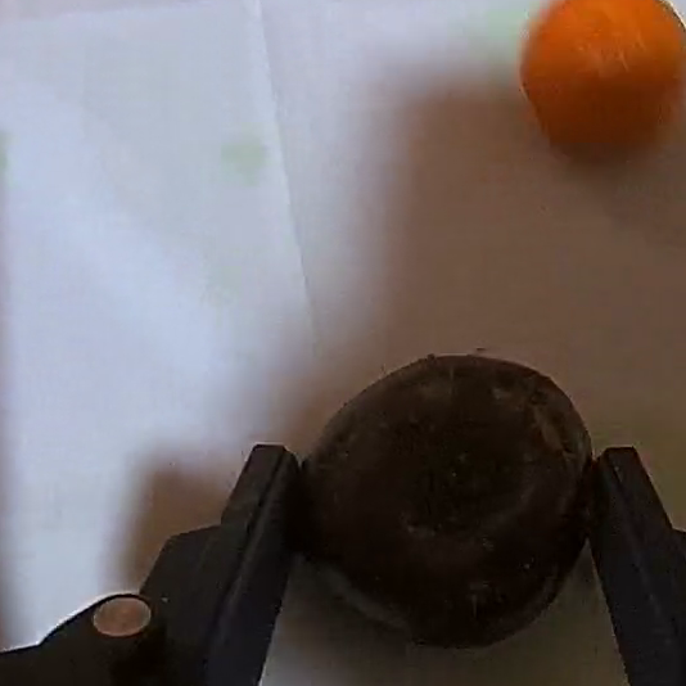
**Question:** Let's figure out how wide the dark round fruit at x=450, y=477 is. Use centimetres.
**Answer:** 3.9 cm

**Question:** For this image, determine the depth of the dark round fruit at x=450, y=477. Use centimetres.
**Answer:** 10.5 cm

